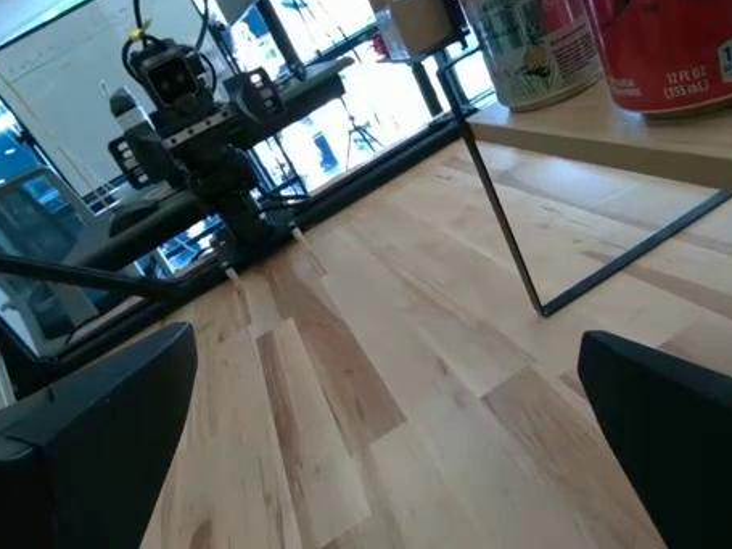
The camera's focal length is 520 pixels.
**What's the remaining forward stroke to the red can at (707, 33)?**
Around 0.081 metres forward.

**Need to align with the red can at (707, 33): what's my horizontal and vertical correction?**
Jog 0.101 metres to the right and 0.066 metres up.

